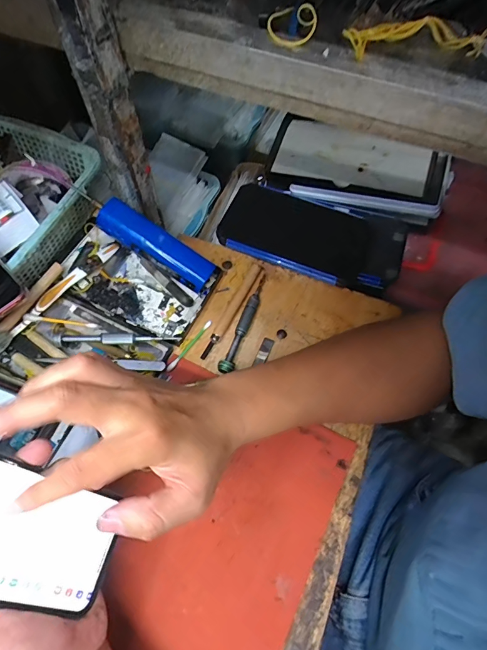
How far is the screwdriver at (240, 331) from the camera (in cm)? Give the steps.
Edges: (264, 278), (220, 373)
Real size across the view ≈ 11.5 cm
Size in the image = √((264 - 220)² + (373 - 278)²) = 105 px
Focal length ≈ 390 px
Distance = focal length × real size / size in the image = 390 × 11.5 / 105 = 42.7 cm
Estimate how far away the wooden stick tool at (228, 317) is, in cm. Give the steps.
Edges: (261, 265), (201, 358)
Real size across the view ≈ 12.4 cm
Size in the image = √((261 - 201)² + (358 - 265)²) = 111 px
Distance = focal length × real size / size in the image = 390 × 12.4 / 111 = 43.6 cm
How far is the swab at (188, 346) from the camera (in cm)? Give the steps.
Edges: (211, 321), (166, 372)
Real size across the view ≈ 7.2 cm
Size in the image = √((211 - 166)² + (372 - 321)²) = 68 px
Distance = focal length × real size / size in the image = 390 × 7.2 / 68 = 41.3 cm
